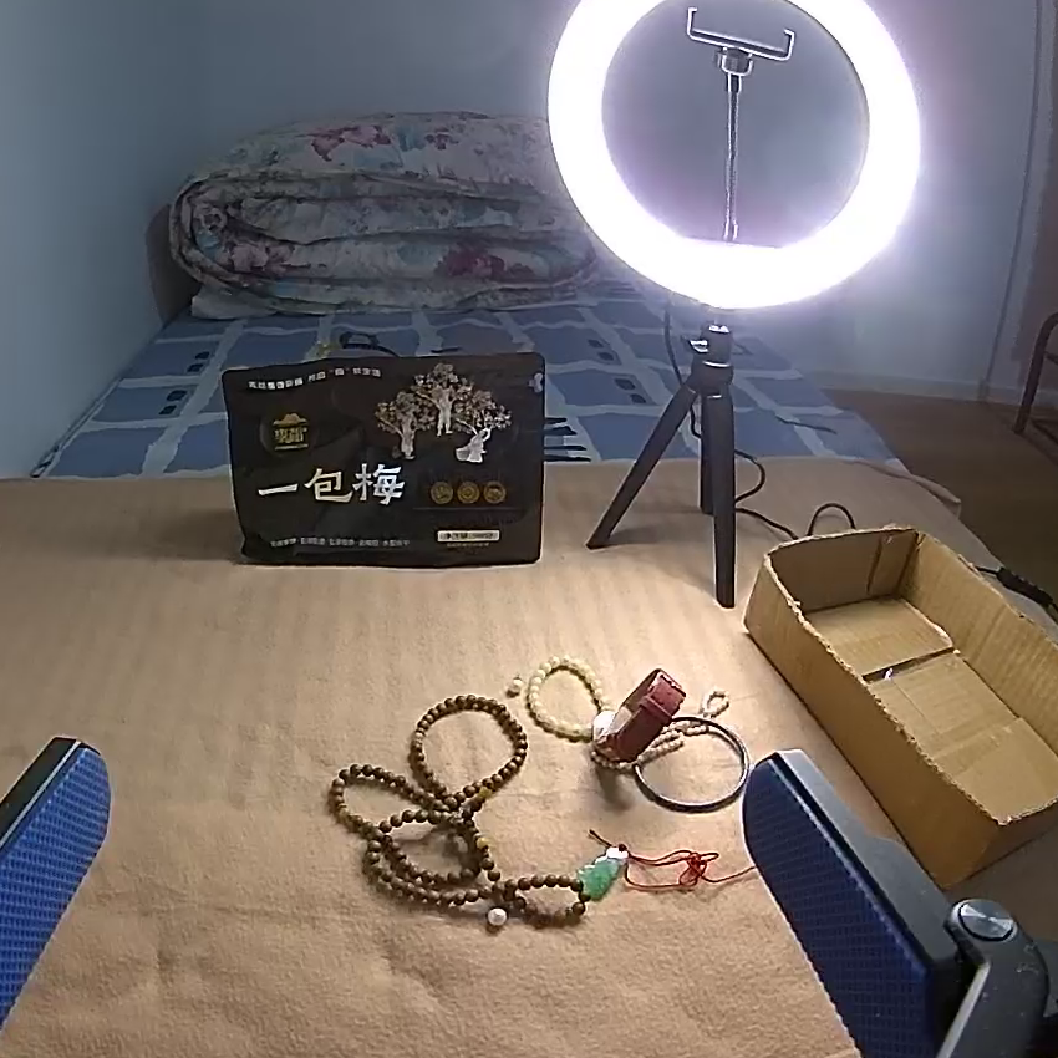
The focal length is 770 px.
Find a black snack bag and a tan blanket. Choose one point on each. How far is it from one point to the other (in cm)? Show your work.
Black snack bag: at (385, 459), depth ≈ 57.0 cm
Tan blanket: at (230, 1053), depth ≈ 26.8 cm
Difference in the image plane ≈ 28.4 cm
Depth difference = 57.0 − 26.8 = 30.2 cm
Distance = √(difference in the image plane² + depth difference²) = √(28.4² + 30.2²) = 41.5 cm
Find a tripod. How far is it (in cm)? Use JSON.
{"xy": [722, 483], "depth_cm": 53.7}
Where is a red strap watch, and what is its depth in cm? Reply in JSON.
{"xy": [647, 716], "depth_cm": 38.3}
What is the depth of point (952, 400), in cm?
183.0
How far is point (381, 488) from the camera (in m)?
0.575
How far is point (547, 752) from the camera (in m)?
0.426
